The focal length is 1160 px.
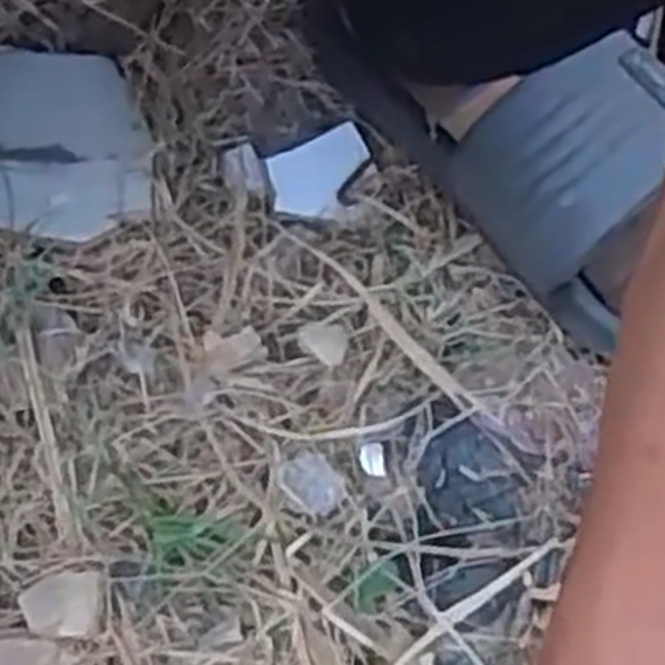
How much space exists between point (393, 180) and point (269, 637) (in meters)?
0.220

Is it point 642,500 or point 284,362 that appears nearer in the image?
point 642,500

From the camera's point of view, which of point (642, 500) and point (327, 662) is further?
point (327, 662)

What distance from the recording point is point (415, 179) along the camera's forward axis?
1.751 feet

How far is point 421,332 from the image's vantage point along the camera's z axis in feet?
1.595

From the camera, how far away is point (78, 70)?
21.60 inches

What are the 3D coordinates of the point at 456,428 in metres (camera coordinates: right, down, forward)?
(0.049, 0.038, 0.461)

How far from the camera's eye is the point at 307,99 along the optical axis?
56.6 cm

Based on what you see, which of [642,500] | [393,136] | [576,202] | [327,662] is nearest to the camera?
[642,500]

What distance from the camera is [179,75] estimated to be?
53.8 cm

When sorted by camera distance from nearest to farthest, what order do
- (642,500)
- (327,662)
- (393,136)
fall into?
(642,500) → (327,662) → (393,136)

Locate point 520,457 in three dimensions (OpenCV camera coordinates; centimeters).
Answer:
(7.3, 4.9, 45.4)

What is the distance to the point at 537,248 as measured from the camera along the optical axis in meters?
0.485

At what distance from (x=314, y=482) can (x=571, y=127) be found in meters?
0.176

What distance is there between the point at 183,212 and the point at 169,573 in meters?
0.167

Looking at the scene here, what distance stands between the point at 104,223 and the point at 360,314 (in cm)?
11.7

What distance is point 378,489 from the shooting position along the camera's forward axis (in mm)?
453

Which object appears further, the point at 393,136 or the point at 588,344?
the point at 393,136

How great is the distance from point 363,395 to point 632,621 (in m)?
0.191

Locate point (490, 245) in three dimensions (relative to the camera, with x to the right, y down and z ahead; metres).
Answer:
(0.070, -0.039, 0.514)

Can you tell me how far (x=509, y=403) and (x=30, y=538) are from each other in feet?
0.637

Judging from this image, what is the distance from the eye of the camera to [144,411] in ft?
1.533

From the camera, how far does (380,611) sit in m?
0.423
